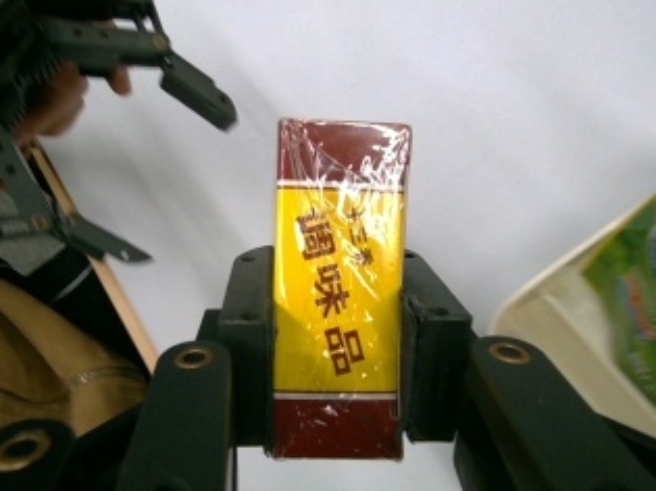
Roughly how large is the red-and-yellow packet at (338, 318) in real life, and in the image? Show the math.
Physical size ~ 6.1 cm
Endpoints: (335, 456), (344, 123)
Size in pixels = sqrt((344 - 335)**2 + (456 - 123)**2) = 333 px
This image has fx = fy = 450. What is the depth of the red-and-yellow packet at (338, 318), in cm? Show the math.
Depth = focal length * physical size / size in pixels = 450 * 6.1 / 333 = 8.2 cm
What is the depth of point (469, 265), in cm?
27.7
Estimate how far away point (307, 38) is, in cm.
35.3
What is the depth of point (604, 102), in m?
0.29
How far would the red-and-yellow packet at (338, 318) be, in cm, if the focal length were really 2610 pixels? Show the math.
Depth = focal length * physical size / size in pixels = 2610 * 6.1 / 333 = 47.8 cm
